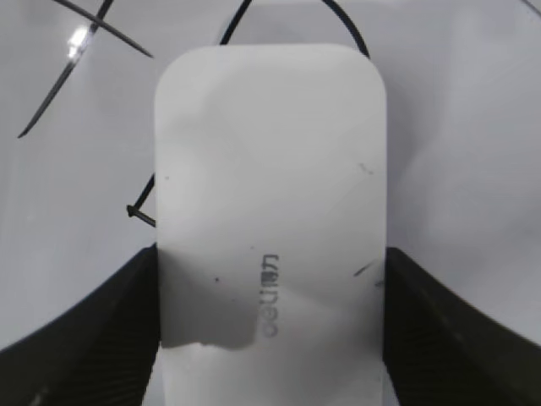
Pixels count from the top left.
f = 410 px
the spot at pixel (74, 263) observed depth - 6 inches
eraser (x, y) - (271, 186)
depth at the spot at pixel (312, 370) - 4 inches
